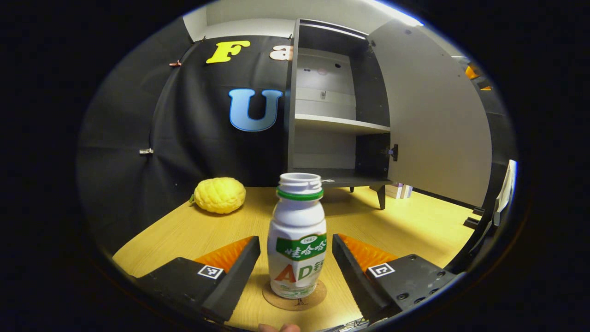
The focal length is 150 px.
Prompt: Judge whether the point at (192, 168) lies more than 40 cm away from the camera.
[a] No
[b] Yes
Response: b

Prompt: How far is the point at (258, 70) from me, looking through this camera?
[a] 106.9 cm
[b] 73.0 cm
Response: b

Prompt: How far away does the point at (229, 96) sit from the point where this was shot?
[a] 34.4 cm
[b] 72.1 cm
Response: b

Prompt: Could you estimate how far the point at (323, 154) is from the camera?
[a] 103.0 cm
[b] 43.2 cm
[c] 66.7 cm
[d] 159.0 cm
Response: c

